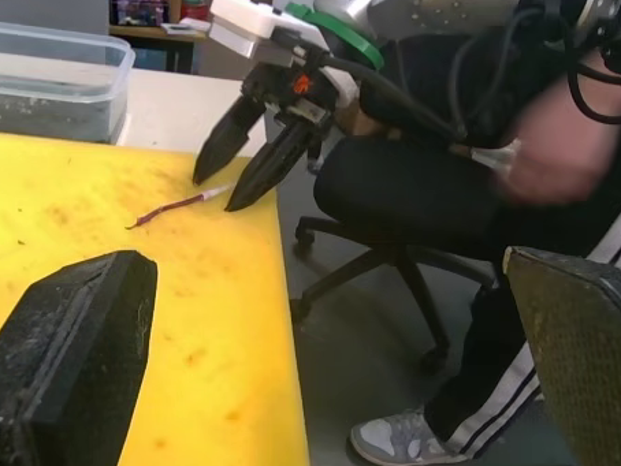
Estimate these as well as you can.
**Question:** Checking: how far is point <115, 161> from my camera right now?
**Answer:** about 37.8 cm

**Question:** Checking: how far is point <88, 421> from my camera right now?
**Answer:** about 6.2 cm

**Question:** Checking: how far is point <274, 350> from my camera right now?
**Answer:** about 26.2 cm

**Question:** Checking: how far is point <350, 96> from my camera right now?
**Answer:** about 34.9 cm

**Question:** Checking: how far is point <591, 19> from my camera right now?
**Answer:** about 32.5 cm

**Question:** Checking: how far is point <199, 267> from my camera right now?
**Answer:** about 30.3 cm

